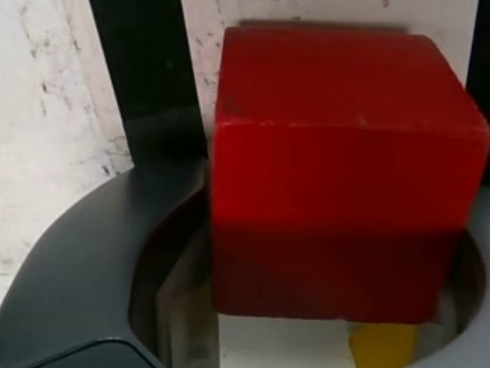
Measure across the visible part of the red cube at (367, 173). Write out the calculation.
Physical span ≈ 4.1 cm
Edge pixels: (212, 165), (481, 180)
Span in the image = √((481 - 212)² + (180 - 165)²) = 269 px
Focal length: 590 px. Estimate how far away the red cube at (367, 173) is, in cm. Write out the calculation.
Distance = focal length × physical span / span in the image = 590 × 4.1 / 269 = 9.0 cm
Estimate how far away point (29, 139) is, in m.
0.14
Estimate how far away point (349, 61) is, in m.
0.10
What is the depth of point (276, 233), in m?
0.10
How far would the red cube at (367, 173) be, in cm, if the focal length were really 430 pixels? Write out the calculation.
Distance = focal length × physical span / span in the image = 430 × 4.1 / 269 = 6.6 cm
